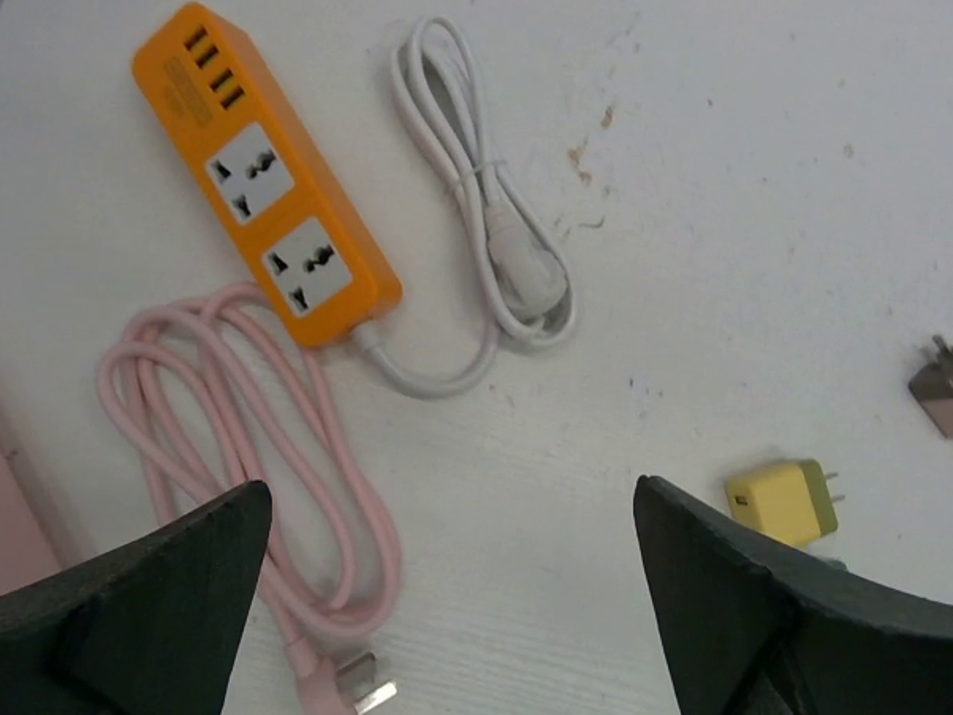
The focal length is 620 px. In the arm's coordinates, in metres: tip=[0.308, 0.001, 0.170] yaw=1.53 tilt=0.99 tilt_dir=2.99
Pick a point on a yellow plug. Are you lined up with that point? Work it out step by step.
Yellow plug: pixel (782, 499)
Going straight down, the gripper lands at: (409, 478)
Error right in the image ~ 0.191 m
Error up in the image ~ -0.009 m
Image right, in the arm's axes = (cos(yaw), sin(yaw)) = (cos(1.53), sin(1.53)) = (0.041, 0.999)
Image up, in the arm's axes = (-sin(yaw), cos(yaw)) = (-0.999, 0.041)
Move = error right * image right + error up * image up = 0.191 * (0.041, 0.999) + (-0.009) * (-0.999, 0.041) = (0.017, 0.190) m
Goal = tip + move = (0.308, 0.001) + (0.017, 0.190) = (0.325, 0.191) m
Distance to move = sqrt(0.017**2 + 0.190**2) = 0.191 m
Lined up (within 0.02 m)? 0.191 >= 0.02, so no
